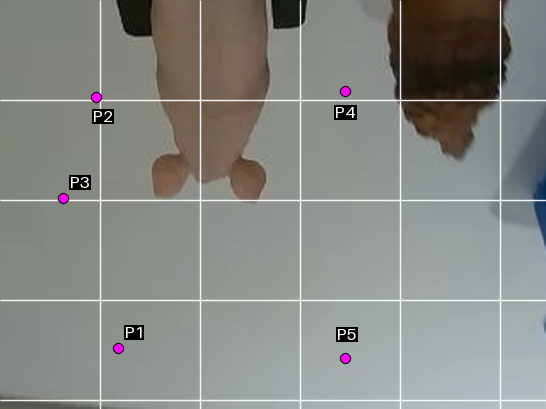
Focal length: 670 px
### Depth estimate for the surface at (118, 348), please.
43.6 cm

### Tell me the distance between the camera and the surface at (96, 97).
28.1 cm

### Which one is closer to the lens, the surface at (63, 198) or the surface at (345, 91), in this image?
the surface at (345, 91)

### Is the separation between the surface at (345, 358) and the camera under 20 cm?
no

